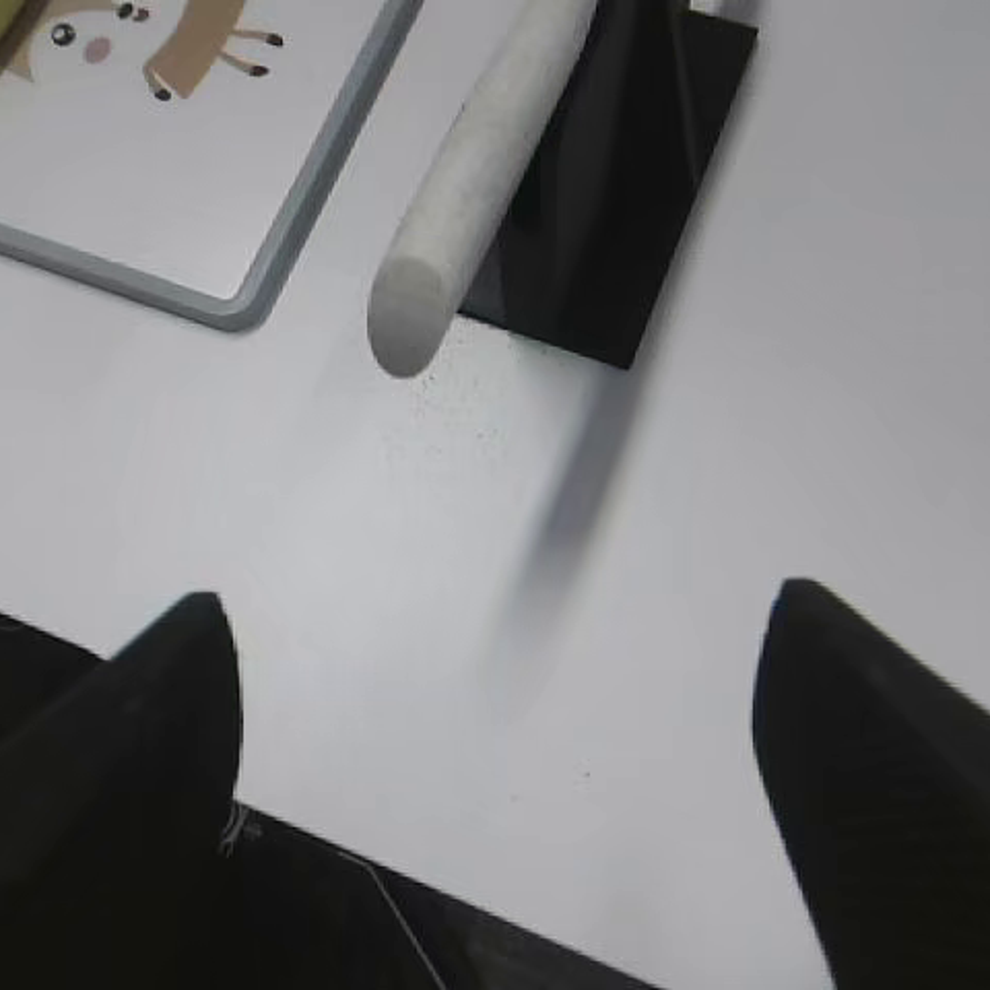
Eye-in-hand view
vertical error from the gripper's centerline to the knife handle, wrist view ... Up: 3.5 cm
remaining fingertip advance to the knife handle ... 12.6 cm
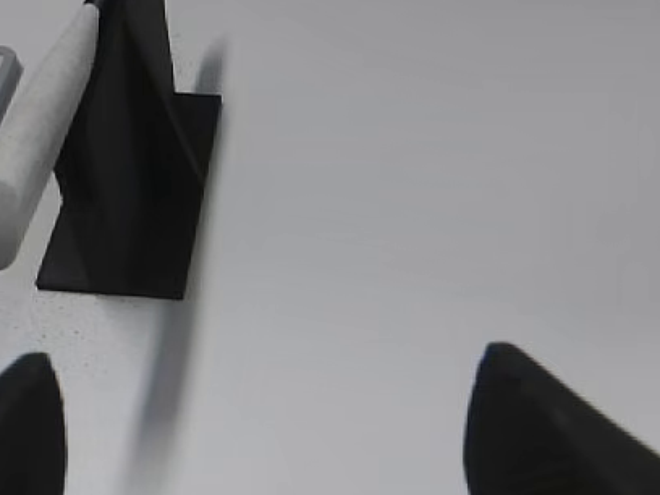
remaining fingertip advance to the black holder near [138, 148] ... 29.3 cm
